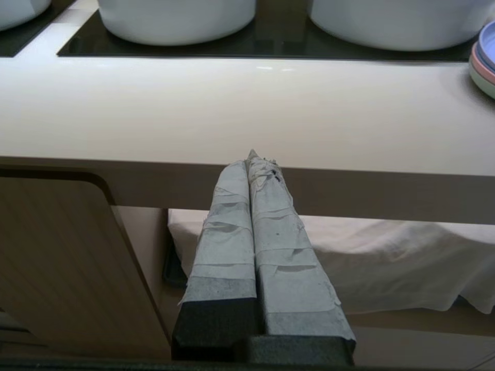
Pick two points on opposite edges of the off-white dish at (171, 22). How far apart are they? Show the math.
Actual size ≈ 27.9 cm
Edges: (103, 22), (248, 22)
Apparent size = 248 - 103 = 145 px
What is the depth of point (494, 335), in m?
0.743
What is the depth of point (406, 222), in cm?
65.9
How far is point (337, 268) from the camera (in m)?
0.680
